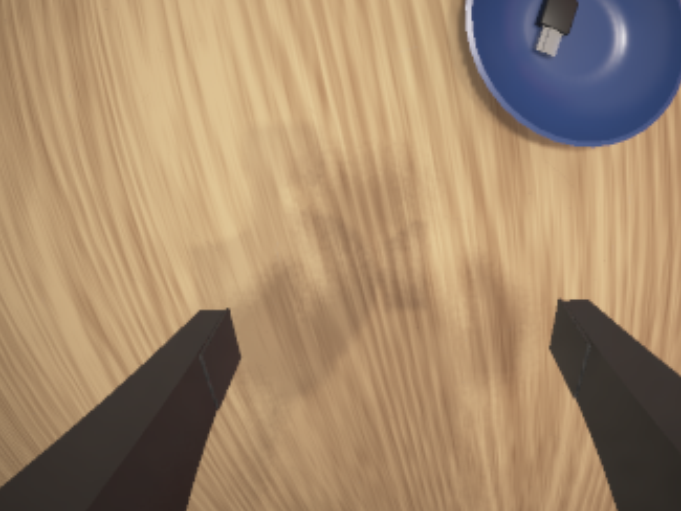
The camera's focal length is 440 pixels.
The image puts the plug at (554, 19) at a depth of 19.5 cm.
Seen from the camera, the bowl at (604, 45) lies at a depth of 20.5 cm.
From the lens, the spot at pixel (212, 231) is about 28.8 cm away.
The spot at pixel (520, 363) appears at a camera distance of 30.2 cm.
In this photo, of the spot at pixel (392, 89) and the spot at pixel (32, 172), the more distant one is the spot at pixel (32, 172).
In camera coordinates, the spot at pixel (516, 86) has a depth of 21.5 cm.
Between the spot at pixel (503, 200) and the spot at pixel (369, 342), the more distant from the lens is the spot at pixel (369, 342).
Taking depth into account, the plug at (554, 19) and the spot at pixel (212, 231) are 24.6 cm apart.
